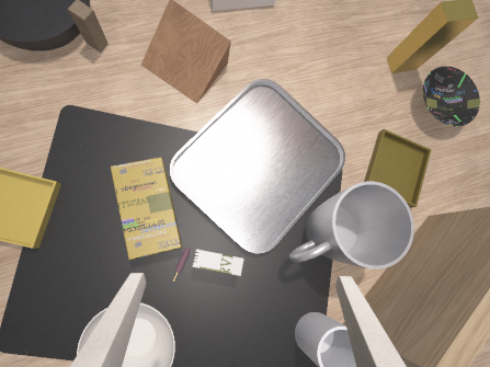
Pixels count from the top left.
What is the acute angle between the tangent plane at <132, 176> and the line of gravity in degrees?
90°
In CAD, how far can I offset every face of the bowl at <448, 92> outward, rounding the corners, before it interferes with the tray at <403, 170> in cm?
4.0cm
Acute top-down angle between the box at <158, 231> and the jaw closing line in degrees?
76°
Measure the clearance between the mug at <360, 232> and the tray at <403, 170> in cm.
4.3cm
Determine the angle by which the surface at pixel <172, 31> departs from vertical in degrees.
59°
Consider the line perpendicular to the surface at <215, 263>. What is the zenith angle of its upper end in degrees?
0°
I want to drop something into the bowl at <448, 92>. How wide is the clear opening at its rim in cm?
9.6cm
